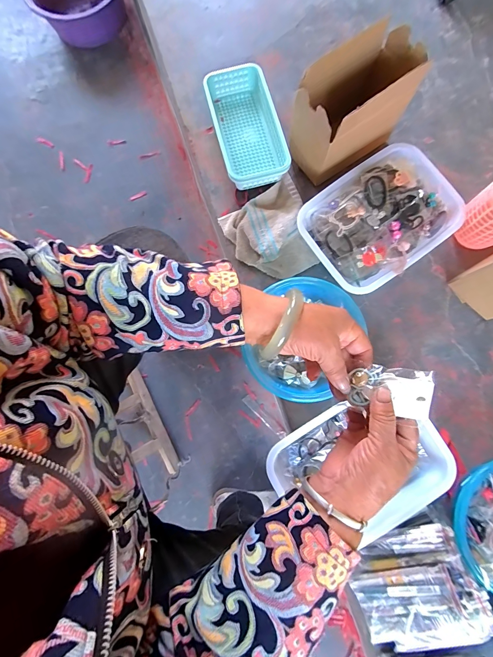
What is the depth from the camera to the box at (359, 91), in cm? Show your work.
Edges: (289, 148), (428, 55)
Physical size across the view ≈ 31.3 cm
Size in the image = √((428 - 289)² + (148 - 55)²) = 167 px
Focal length ≈ 300 px
Depth = focal length × physical size / size in the image = 300 × 31.3 / 167 = 56.2 cm
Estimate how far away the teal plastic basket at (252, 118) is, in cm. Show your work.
Edges: (231, 66), (266, 185)
Physical size across the view ≈ 26.3 cm
Size in the image = √((266 - 231)² + (185 - 66)²) = 124 px
Depth = focal length × physical size / size in the image = 300 × 26.3 / 124 = 63.6 cm
